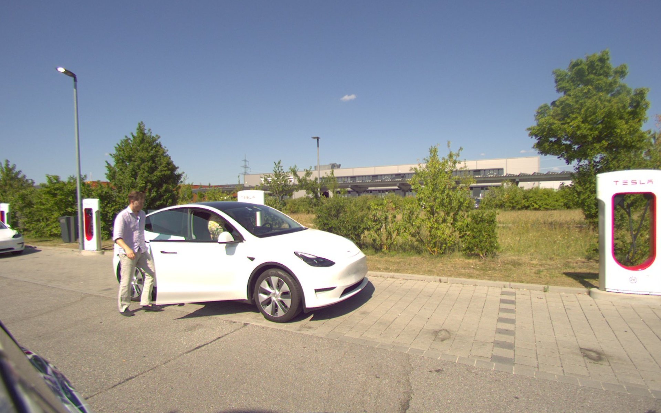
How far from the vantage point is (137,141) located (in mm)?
18531

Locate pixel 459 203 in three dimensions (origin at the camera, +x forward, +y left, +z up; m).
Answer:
(7.89, -3.08, 0.05)

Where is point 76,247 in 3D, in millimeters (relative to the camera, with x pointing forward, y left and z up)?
(13159, 9512, -1589)

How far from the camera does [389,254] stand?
8946 mm

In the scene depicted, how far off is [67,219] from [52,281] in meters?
10.9

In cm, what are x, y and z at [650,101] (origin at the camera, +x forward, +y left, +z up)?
(926, -878, 273)

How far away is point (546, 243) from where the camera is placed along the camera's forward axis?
9.67 m

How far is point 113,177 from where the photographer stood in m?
18.2

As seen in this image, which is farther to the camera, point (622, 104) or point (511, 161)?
point (511, 161)

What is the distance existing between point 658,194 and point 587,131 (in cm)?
552

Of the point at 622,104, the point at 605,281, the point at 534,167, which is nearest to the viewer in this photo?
the point at 605,281

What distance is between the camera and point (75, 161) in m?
11.9

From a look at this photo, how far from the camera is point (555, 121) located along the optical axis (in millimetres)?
9802

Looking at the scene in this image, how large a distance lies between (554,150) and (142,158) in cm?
1847

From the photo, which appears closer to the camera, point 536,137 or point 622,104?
point 622,104

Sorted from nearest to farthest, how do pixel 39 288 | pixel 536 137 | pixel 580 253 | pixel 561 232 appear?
1. pixel 39 288
2. pixel 580 253
3. pixel 561 232
4. pixel 536 137

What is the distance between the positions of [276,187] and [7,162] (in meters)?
23.6

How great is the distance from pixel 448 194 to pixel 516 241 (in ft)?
12.1

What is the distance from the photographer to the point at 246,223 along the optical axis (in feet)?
20.3

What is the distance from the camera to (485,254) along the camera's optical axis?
7.80 metres

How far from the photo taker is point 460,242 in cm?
854

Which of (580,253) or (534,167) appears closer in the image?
(580,253)

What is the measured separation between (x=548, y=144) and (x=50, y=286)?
1346 cm
